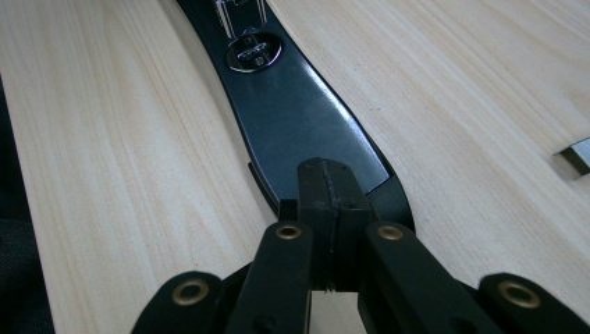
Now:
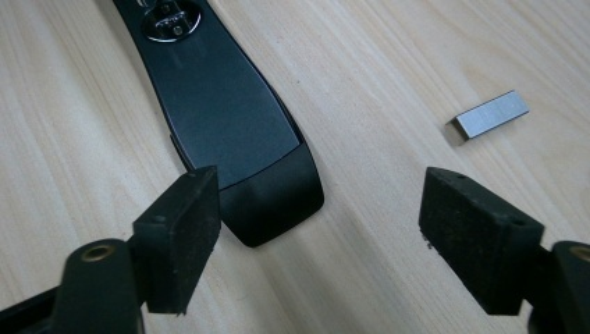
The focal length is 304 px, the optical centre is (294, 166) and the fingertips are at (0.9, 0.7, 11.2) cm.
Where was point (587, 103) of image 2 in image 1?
out of view
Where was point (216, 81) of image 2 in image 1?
[298, 111]
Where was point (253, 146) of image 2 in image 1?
[340, 178]
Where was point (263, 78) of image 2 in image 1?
[349, 110]
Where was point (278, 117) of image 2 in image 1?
[365, 148]
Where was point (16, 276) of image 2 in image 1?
[91, 302]
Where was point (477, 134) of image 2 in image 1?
out of view
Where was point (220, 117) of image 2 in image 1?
[303, 146]
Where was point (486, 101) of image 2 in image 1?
out of view
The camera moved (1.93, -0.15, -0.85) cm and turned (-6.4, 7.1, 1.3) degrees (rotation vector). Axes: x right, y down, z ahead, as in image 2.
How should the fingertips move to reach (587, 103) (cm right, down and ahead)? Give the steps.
In image 1: out of view, so can't triangulate
Estimated depth ≈ 15.4 cm
Right of the camera ≈ 15.0 cm
Down from the camera ≈ -3.2 cm
Offset = (right, down, depth) - fingertips = (15.0, -3.2, 15.4) - (0.9, 0.7, 11.2) = (14.1, -3.9, 4.2) cm
Is that point where the fingertips would close? no
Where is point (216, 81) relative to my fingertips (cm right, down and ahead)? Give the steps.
In image 1: (298, 111)
Lens distortion: small
Corrected for the turn = (298, 111) rotated by (6.4, -7.1, -1.3) degrees = (258, 75)
Parallax in x = 258 - 216 = 42 px
Pixels from centre = 258 - 294 = -36 px
Depth = (focal length × move right - pixels from centre × move ahead) / parallax = (304 × 1.93 - (-36) × (-0.85)) / 42 = (586.72 - 30.6) / 42 = 556.12 / 42 = 13.2 cm
Right of the camera = (x - centre x) × depth / focal length = (216 - 294) × 13.2 / 304 = -3.4 cm
Down from the camera = (y - centre y) × depth / focal length = (81 - 166) × 13.2 / 304 = -3.7 cm
Offset = (right, down, depth) - fingertips = (-3.4, -3.7, 13.2) - (0.9, 0.7, 11.2) = (-4.3, -4.4, 2.0) cm
Is that point where the fingertips would close? no
